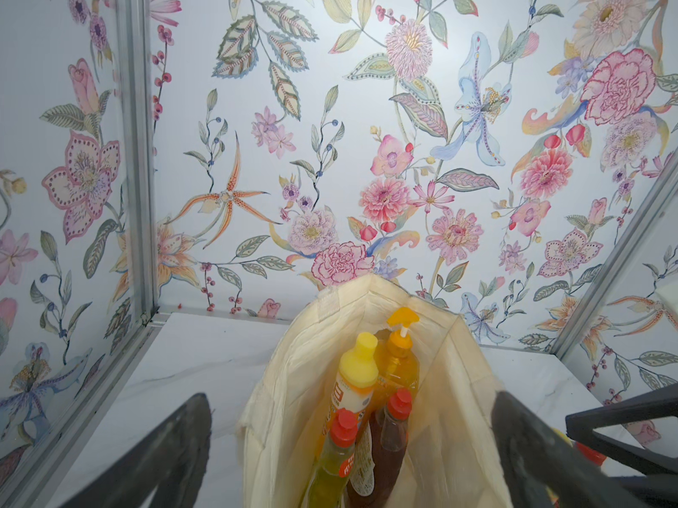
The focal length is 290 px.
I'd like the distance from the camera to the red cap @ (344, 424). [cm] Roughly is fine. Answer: 30
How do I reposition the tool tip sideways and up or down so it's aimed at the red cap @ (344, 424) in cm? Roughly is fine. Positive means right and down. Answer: [-1, 21]
